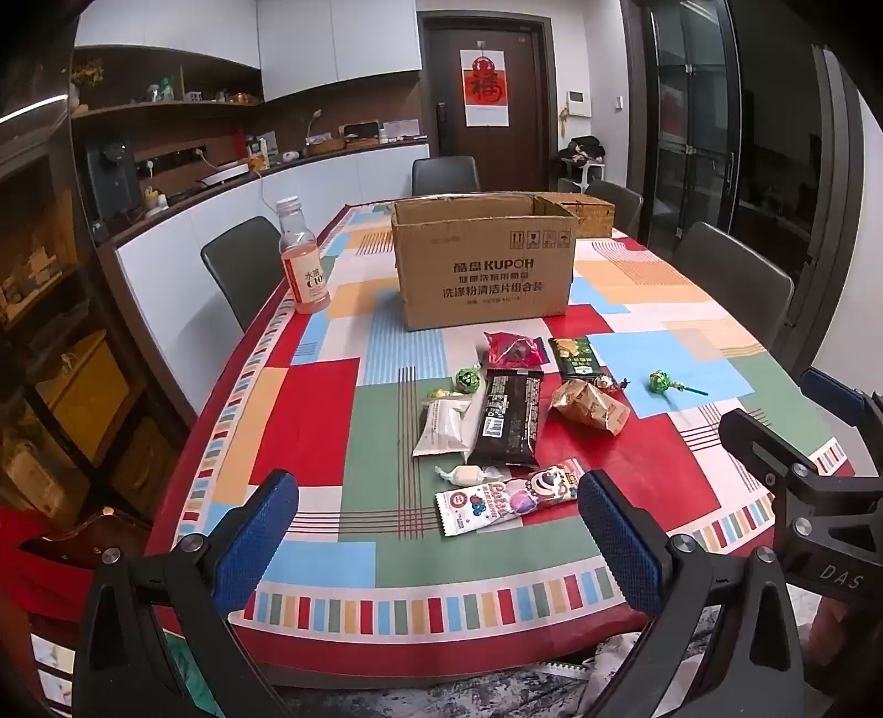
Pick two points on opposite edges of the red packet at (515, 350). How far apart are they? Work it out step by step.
Real size ~ 6.6 cm
Opposite edges: (487, 350), (544, 351)
Apparent size = sqrt((544 - 487)**2 + (351 - 350)**2) = 57 px
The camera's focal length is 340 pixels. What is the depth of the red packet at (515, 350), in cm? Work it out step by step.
Distance from the camera = focal length * real size / apparent size = 340 * 6.6 / 57 = 39.4 cm
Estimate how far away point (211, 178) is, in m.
1.076
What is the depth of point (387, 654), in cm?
17.0
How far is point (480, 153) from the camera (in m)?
2.192
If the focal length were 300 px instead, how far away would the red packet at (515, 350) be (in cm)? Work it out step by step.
Distance from the camera = focal length * real size / apparent size = 300 * 6.6 / 57 = 34.7 cm
